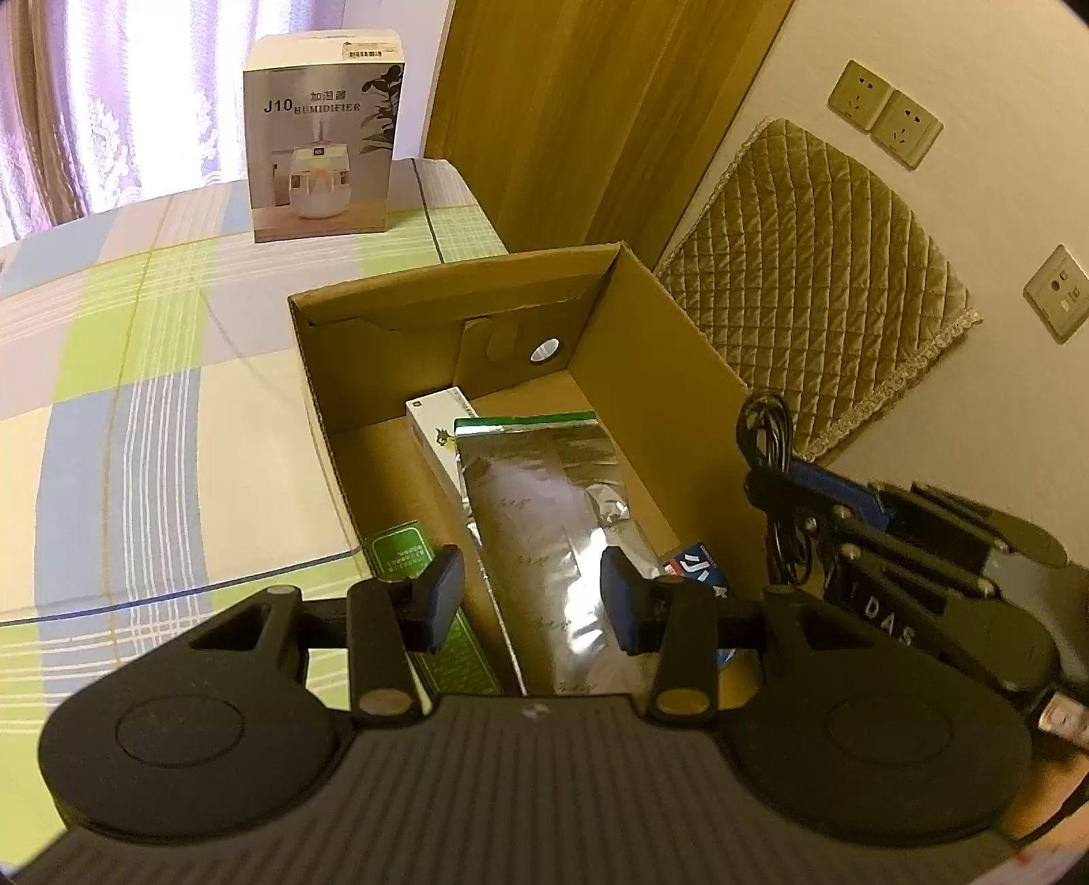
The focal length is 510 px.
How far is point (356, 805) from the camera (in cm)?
4.1
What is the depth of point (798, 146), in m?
0.560
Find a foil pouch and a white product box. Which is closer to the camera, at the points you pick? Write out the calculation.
Foil pouch: pixel (542, 483), depth ≈ 24.8 cm
White product box: pixel (433, 413), depth ≈ 32.5 cm
Depths: 24.8 < 32.5
Closer to the camera: foil pouch
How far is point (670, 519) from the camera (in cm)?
35.6
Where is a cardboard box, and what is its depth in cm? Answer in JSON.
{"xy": [319, 93], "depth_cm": 31.3}
